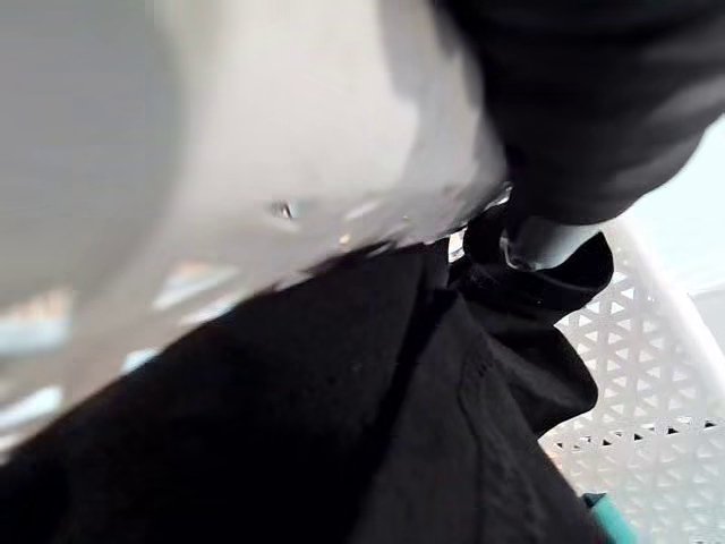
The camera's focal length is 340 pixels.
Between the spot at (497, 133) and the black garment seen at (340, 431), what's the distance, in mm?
~58 millimeters
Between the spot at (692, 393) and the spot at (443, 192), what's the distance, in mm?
~149 millimeters
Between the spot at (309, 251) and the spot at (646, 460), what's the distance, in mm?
~184 millimeters
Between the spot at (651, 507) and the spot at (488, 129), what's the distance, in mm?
~193 millimeters
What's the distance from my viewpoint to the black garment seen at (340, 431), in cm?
~5.1 centimeters
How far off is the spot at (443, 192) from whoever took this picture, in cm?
~7.2 centimeters
